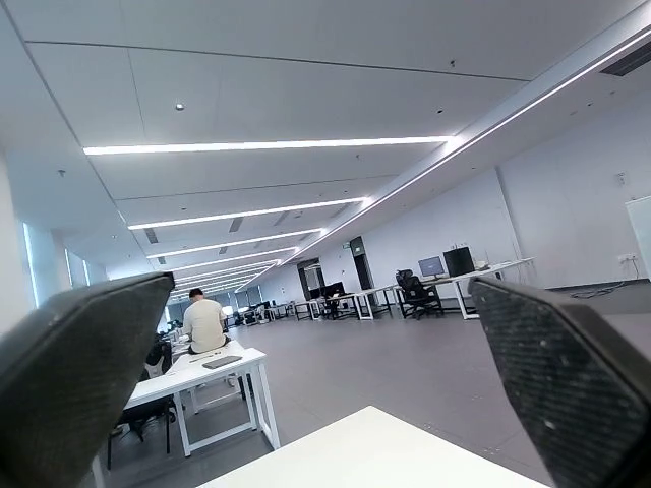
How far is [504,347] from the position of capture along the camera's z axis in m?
0.078

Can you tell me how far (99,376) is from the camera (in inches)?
2.51

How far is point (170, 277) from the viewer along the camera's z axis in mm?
94

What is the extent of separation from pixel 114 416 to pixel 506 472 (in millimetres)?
629

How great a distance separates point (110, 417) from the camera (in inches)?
2.65

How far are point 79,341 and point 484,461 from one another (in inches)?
26.49

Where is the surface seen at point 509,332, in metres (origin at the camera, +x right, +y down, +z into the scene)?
(0.045, 0.017, 0.075)

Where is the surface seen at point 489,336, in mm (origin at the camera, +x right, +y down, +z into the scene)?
(46, 20, 85)

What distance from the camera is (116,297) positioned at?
7.0 centimetres

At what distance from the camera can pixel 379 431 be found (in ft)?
2.422

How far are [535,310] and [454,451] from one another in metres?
0.672

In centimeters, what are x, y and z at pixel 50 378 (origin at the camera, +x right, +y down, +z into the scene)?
(-4.7, 2.0, 5.3)

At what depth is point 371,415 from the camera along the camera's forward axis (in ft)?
2.746

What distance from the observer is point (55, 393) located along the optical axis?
53 mm

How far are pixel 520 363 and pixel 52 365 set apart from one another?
0.095m

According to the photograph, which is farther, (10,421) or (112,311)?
(112,311)

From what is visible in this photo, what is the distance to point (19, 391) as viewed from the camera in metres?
0.047
